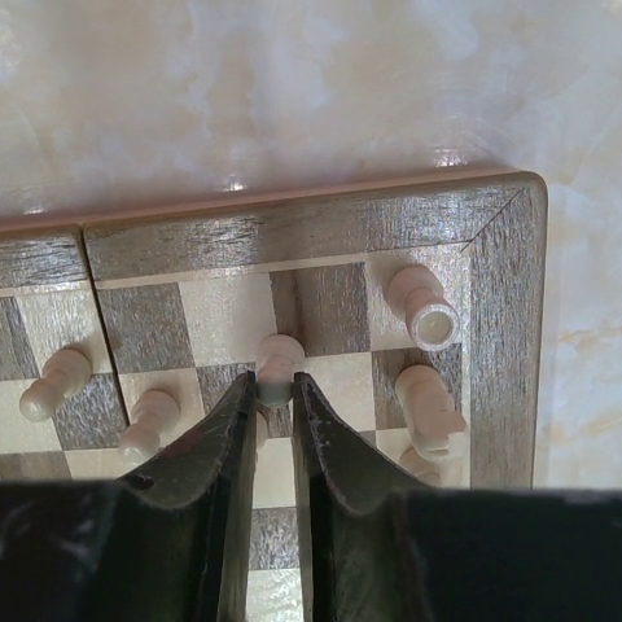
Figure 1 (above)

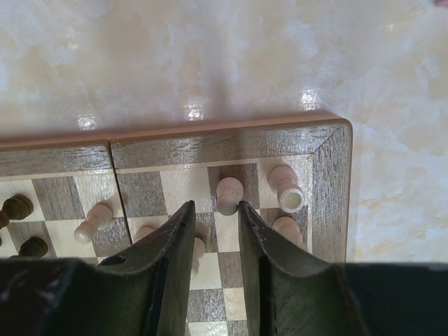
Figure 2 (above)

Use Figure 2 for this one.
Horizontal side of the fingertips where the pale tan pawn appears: left
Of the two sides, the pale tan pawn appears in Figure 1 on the left.
